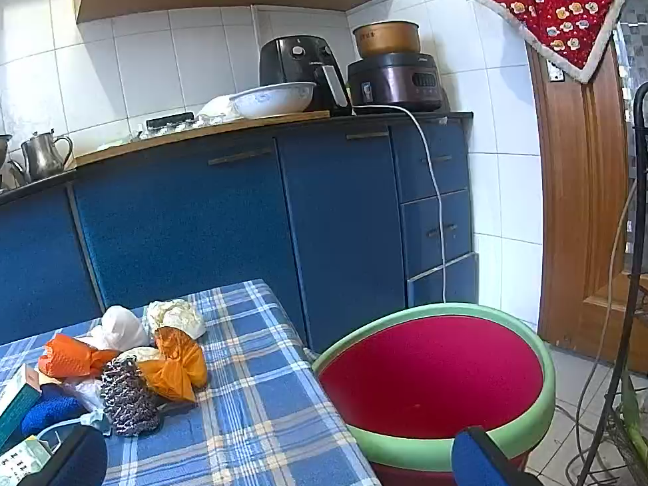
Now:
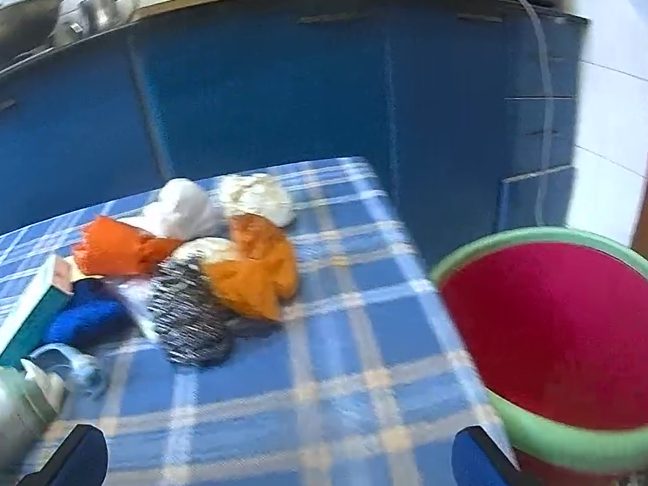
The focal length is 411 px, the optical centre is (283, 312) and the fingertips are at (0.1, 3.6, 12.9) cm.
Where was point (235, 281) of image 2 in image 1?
[161, 374]
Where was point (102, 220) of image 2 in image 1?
[60, 337]
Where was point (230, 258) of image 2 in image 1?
[156, 359]
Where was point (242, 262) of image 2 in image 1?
[165, 361]
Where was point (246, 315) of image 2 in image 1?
[170, 399]
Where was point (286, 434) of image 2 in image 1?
[201, 468]
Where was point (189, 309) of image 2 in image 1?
[129, 392]
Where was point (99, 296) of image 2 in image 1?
[61, 394]
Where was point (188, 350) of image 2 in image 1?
[130, 422]
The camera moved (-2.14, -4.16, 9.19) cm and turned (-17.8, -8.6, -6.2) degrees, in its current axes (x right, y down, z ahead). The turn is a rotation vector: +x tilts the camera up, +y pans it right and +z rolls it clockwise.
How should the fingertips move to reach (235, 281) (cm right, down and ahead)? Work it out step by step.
In image 1: (161, 374)
Lens distortion: too large to triangulate
Depth ≈ 22.3 cm
Right of the camera = (x − centre x) × depth ÷ focal length = (235 − 283) × 22.3 ÷ 411 = -2.6 cm
Down from the camera = (y − centre y) × depth ÷ focal length = (281 − 312) × 22.3 ÷ 411 = -1.7 cm
Offset = (right, down, depth) − fingertips = (-2.6, -1.7, 22.3) − (0.1, 3.6, 12.9) = (-2.7, -5.3, 9.4) cm
Would closing now pinch that exact spot? no
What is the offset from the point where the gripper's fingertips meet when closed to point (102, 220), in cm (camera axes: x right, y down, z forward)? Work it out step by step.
In image 1: (60, 337)
Lens distortion: too large to triangulate
Depth ≈ 25.3 cm
Right of the camera ≈ -12.2 cm
Down from the camera ≈ -6.2 cm
Offset = (right, down, depth) − fingertips = (-12.2, -6.2, 25.3) − (0.1, 3.6, 12.9) = (-12.3, -9.8, 12.4) cm
Would closing now pinch that exact spot? no
